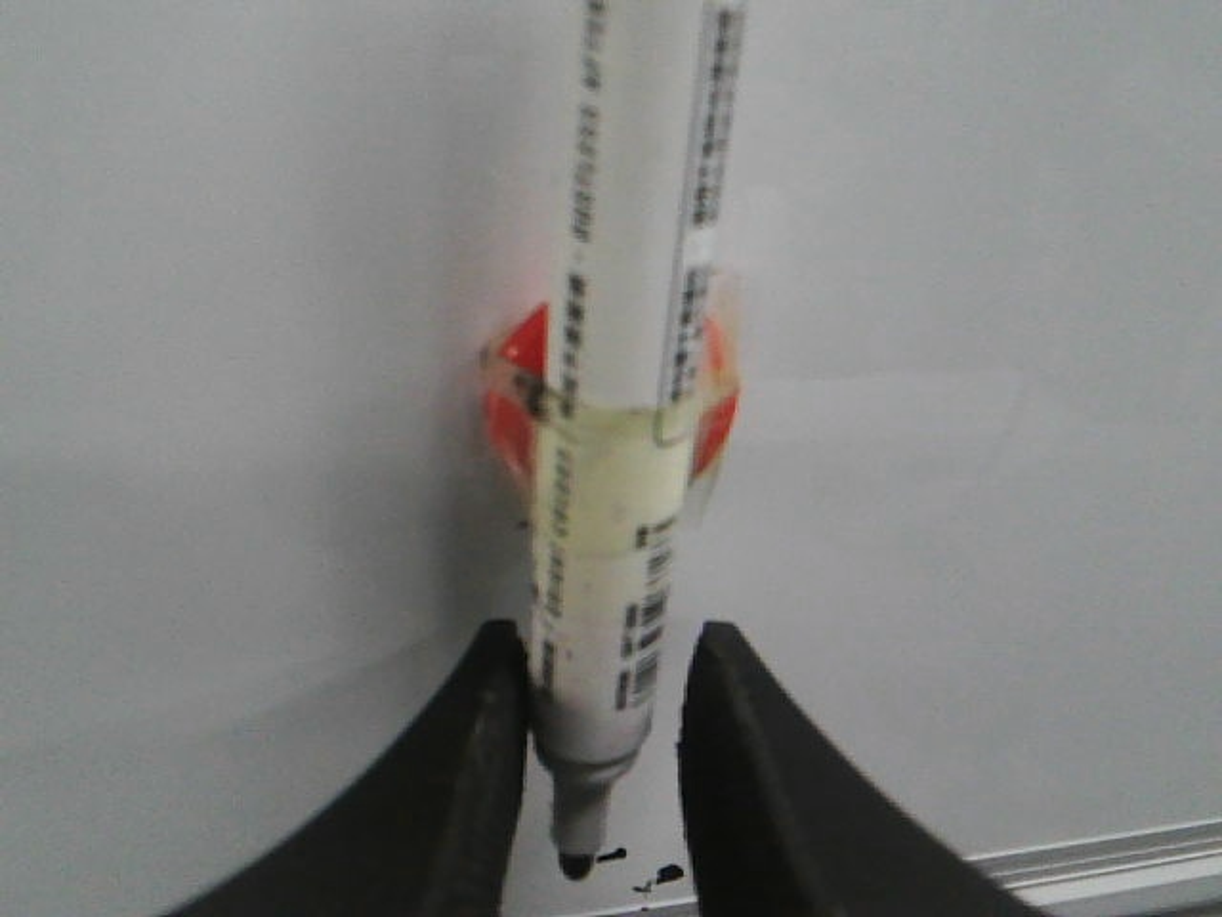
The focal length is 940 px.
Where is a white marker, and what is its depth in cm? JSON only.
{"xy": [655, 62], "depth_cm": 7.4}
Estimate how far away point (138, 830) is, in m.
0.128
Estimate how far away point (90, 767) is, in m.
0.122
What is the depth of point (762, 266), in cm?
11.4
